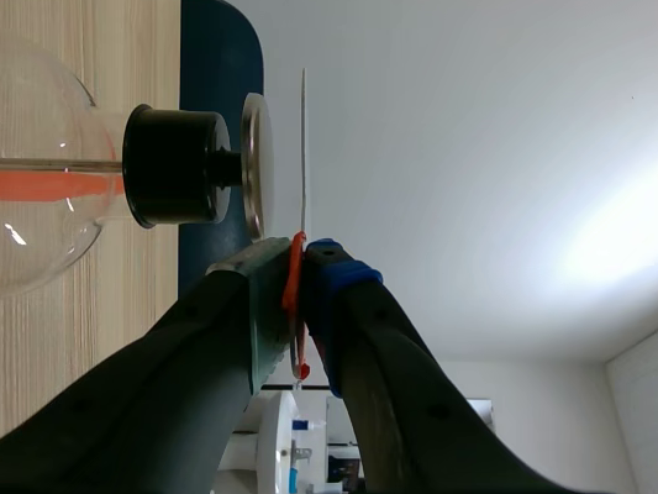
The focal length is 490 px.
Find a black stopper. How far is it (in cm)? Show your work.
Pixel: (180, 166)
Opposite edges: (182, 111), (182, 222)
Apparent size = 222 - 111 = 111 px
True size ~ 3.4 cm
Depth = focal length * true size / apparent size = 490 * 3.4 / 111 = 15.0 cm
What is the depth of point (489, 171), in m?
1.289
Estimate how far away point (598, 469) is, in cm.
224.3
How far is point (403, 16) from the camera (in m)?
0.929
